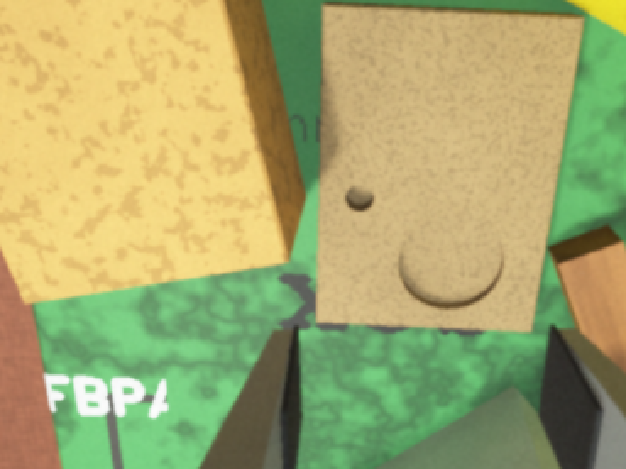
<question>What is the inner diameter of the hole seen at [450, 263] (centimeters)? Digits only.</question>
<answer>3.1</answer>
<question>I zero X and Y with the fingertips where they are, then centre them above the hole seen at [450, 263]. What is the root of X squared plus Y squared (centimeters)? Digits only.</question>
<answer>3.3</answer>
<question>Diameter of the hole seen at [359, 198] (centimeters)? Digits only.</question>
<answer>0.8</answer>
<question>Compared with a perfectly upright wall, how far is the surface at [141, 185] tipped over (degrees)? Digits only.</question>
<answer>90</answer>
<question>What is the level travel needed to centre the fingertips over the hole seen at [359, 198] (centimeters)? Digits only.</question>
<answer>1.3</answer>
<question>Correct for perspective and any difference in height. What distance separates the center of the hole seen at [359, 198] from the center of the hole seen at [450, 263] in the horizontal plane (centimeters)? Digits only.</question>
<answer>3.4</answer>
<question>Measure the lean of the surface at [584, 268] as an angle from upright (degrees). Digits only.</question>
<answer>90</answer>
